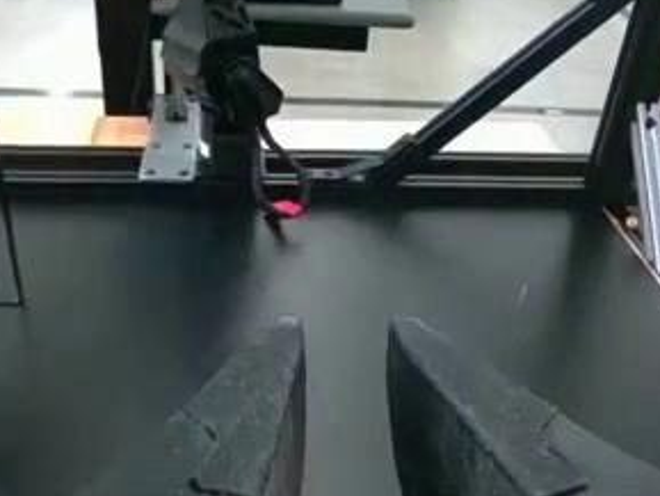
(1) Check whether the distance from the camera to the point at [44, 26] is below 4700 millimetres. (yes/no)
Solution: yes
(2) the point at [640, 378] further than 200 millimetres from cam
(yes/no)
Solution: yes
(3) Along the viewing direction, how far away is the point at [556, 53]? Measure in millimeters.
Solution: approx. 648 millimetres
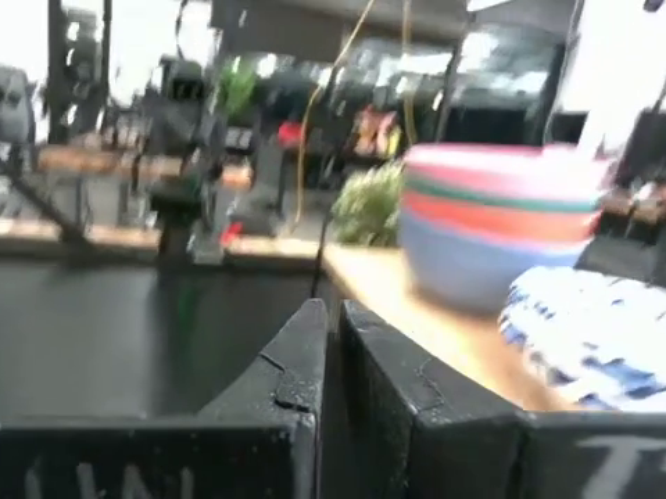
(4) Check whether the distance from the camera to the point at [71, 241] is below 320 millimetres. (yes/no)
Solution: no
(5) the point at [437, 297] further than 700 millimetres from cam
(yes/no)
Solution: no
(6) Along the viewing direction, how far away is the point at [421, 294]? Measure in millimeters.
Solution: approx. 401 millimetres
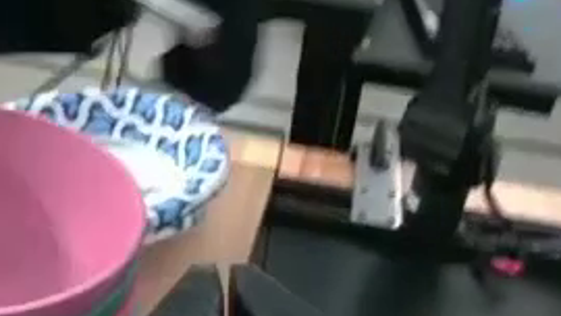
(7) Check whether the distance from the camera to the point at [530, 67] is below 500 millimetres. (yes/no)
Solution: no
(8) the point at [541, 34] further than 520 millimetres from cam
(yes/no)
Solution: yes
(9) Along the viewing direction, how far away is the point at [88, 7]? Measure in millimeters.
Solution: approx. 231 millimetres
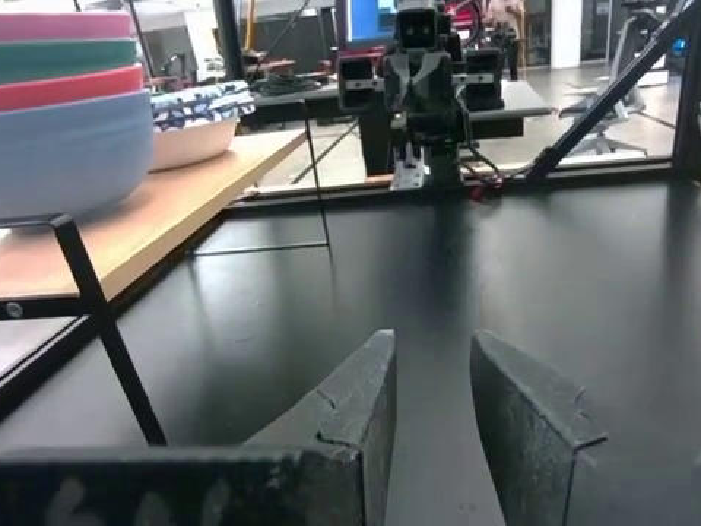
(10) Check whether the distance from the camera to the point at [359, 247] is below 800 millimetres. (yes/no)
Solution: yes
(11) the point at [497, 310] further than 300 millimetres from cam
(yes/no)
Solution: yes
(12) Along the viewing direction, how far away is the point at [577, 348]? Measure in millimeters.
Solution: approx. 359 millimetres
